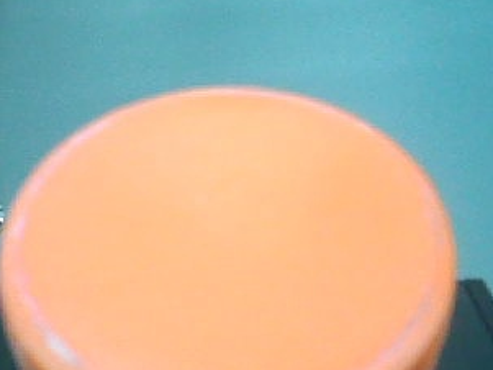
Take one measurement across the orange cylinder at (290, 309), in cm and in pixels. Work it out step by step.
Real size ≈ 4.5 cm
Endpoints: (0, 309), (452, 309)
Size in pixels = 452 - 0 = 452 px
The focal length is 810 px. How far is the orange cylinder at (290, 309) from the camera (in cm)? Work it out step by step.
Depth = focal length · real size / size in pixels = 810 · 4.5 / 452 = 8.1 cm
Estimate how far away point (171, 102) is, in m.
0.104
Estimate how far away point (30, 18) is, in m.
2.151
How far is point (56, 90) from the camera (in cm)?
188.7
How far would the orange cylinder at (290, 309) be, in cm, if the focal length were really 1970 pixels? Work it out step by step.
Depth = focal length · real size / size in pixels = 1970 · 4.5 / 452 = 19.6 cm
